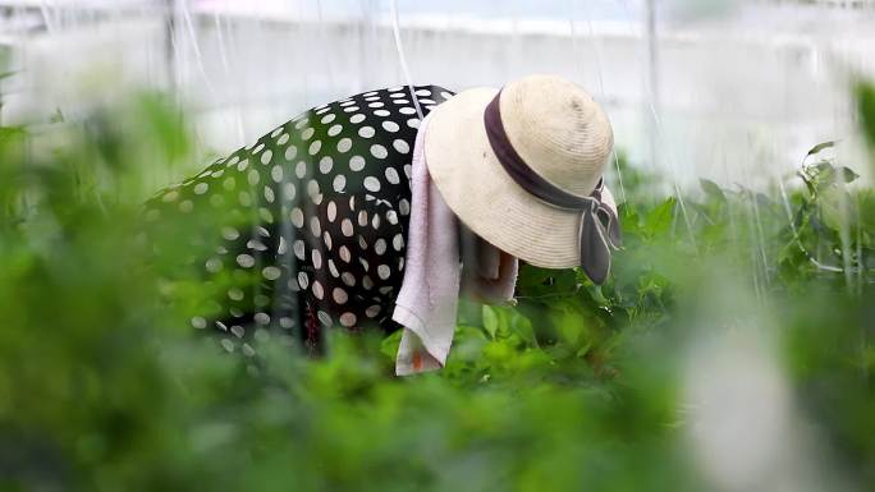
Width-wise, the straw hat comes in at one foot.
The distance from the camera to the white towel is nine feet.
The estimated depth of the straw hat from the camera is nine feet.
